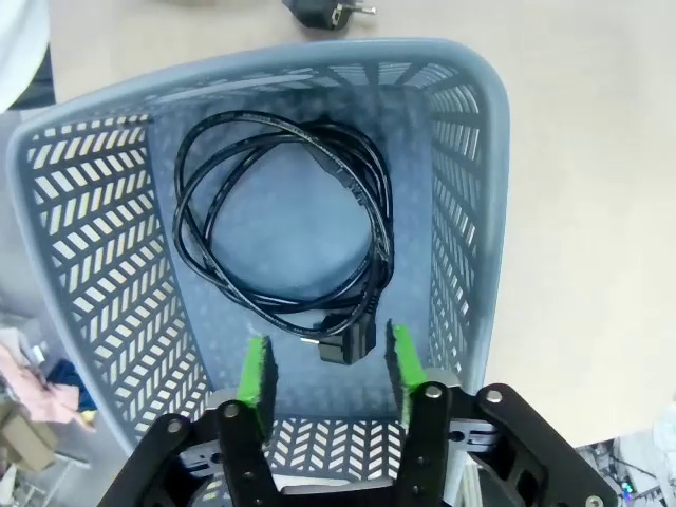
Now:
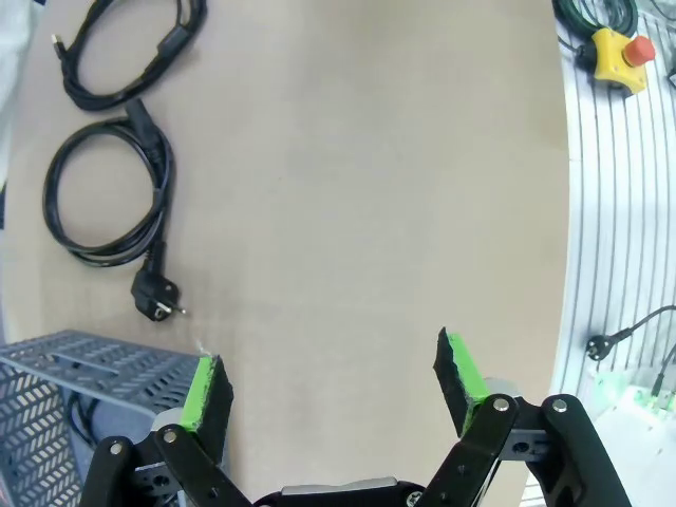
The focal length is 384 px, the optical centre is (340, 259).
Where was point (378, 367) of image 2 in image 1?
[610, 80]
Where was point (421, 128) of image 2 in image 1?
out of view
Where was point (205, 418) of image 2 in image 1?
on the gripper
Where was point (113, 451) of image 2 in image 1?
on the gripper
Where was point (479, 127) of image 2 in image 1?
out of view
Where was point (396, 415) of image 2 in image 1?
[631, 144]
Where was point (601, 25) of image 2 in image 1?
out of view
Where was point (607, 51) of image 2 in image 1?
out of view
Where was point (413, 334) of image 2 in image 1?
[636, 44]
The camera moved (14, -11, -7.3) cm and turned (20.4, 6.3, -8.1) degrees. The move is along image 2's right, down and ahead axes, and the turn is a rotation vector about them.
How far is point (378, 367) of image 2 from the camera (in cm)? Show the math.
Same point in image 1: (610, 80)
Lens distortion: too large to triangulate
Estimated depth ≈ 31.5 cm
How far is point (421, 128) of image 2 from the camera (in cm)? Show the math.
Same point in image 1: out of view, so can't triangulate
Estimated depth ≈ 29.9 cm
